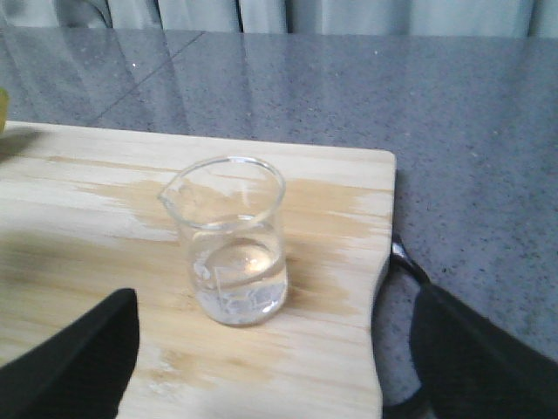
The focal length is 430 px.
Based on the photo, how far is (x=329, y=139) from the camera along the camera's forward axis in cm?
35.7

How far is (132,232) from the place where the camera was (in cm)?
24.6

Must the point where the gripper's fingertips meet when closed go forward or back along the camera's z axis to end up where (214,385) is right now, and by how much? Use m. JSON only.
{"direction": "forward", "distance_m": 0.050}

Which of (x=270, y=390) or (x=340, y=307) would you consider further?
(x=340, y=307)

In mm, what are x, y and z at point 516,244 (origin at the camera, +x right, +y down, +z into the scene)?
(132, 25, 243)

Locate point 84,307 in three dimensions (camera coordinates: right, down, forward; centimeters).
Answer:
(-9.4, 5.1, 20.4)

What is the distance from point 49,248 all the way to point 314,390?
0.169m

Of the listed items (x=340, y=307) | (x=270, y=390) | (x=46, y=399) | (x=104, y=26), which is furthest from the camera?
(x=104, y=26)

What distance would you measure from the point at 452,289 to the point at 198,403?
0.447 ft

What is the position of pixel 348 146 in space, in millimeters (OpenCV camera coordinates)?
(54, -44, 346)

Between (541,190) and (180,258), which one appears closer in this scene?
(180,258)

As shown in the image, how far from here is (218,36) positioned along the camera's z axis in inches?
23.72

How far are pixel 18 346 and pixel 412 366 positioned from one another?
17.1 centimetres

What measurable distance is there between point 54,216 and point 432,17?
0.496 metres

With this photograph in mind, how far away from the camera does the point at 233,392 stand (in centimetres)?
16.5

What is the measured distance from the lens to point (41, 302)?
208 millimetres

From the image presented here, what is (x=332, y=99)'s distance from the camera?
41.8 cm

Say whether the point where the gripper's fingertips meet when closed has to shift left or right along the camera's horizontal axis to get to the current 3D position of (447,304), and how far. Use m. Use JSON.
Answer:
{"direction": "right", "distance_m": 0.038}

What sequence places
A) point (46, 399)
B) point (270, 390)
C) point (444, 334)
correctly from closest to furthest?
point (46, 399) < point (444, 334) < point (270, 390)

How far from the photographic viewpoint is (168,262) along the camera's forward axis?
22.5 cm

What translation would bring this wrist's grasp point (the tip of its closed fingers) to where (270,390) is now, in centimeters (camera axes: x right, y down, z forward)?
(-0.5, 4.1, 4.7)

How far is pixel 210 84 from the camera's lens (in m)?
0.467

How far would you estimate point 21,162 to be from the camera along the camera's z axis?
1.051 feet

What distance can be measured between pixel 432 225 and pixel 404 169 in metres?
0.064

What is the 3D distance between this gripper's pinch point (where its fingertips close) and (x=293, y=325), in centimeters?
7.4

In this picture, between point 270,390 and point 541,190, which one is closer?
point 270,390

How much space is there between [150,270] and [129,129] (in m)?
0.213
